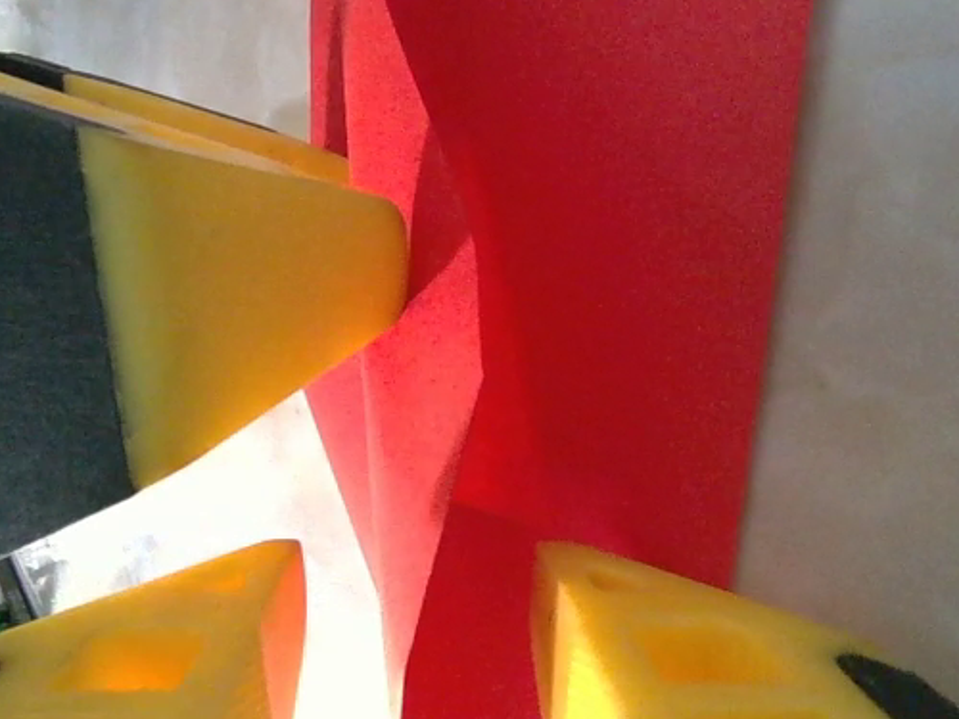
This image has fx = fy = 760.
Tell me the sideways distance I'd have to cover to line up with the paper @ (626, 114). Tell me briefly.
Estimate: 0.026 m right.
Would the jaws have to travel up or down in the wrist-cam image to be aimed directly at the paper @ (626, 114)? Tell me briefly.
Head up to aim at the paper @ (626, 114).
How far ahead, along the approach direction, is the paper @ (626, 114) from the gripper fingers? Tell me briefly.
Something like 0.027 m.
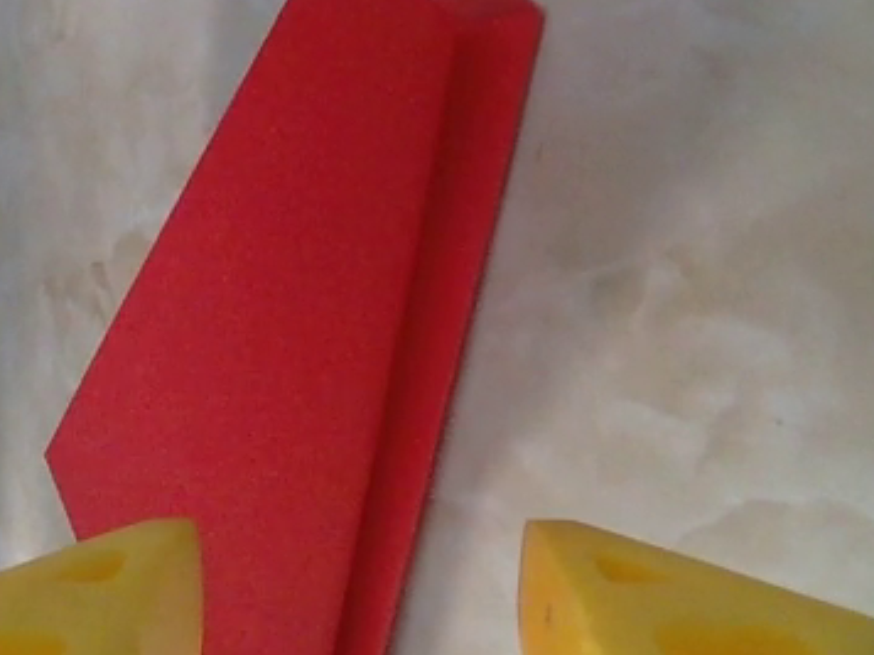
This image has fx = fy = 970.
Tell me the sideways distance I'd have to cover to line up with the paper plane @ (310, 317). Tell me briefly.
Estimate: 0.007 m left.
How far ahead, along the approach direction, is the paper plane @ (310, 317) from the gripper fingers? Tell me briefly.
Something like 0.057 m.
